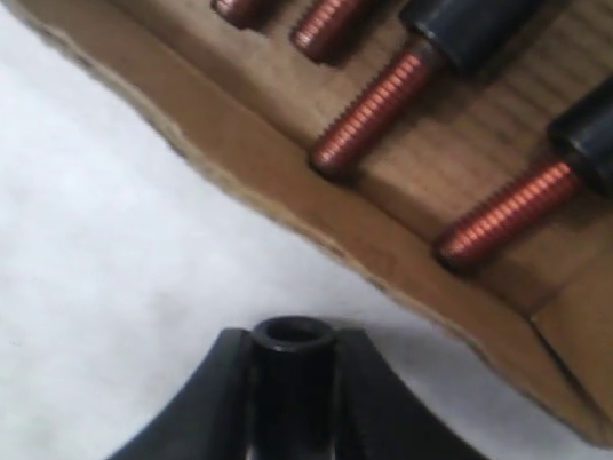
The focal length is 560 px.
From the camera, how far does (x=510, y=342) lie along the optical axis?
4.04 inches

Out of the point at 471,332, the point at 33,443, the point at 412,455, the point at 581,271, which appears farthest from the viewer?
the point at 33,443

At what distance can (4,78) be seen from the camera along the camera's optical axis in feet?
0.416

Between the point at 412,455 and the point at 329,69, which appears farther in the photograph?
the point at 329,69

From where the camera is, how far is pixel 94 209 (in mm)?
131

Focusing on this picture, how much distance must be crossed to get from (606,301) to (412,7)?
0.207ft

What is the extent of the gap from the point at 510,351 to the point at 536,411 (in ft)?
0.121

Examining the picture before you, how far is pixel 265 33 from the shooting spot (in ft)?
0.377

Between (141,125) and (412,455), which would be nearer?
(412,455)

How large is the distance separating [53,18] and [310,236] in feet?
0.173

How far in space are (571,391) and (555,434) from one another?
38 mm

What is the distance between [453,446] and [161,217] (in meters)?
0.081

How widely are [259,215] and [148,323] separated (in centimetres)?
3.9

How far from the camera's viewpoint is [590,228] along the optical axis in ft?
0.375

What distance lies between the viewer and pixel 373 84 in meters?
0.108

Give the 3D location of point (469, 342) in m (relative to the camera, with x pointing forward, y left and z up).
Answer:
(0.094, -0.027, -0.019)

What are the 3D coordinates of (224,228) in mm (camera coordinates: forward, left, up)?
(127, 19, 0)

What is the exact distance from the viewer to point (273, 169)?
0.099 m

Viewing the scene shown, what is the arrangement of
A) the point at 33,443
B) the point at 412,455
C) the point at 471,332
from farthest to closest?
1. the point at 33,443
2. the point at 471,332
3. the point at 412,455

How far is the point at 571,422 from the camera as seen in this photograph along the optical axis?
3.48 inches

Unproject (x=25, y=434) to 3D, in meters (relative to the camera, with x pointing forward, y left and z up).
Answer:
(0.147, 0.073, -0.053)

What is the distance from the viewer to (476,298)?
4.37 inches
